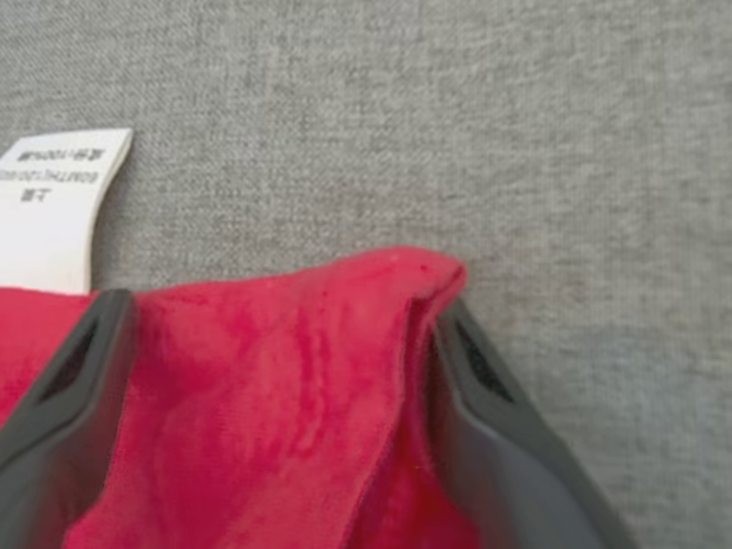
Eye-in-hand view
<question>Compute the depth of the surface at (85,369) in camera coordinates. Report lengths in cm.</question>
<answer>About 8.4 cm.</answer>
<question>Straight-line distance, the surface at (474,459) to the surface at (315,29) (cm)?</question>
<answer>Roughly 7.0 cm in a straight line.</answer>
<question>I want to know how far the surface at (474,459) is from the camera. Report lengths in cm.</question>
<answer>Looks like 8.2 cm.</answer>
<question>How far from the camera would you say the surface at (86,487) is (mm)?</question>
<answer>It's about 80 mm away.</answer>
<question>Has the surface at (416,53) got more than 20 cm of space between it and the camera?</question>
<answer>nope</answer>
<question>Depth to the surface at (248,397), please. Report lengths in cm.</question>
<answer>9.8 cm from the camera.</answer>
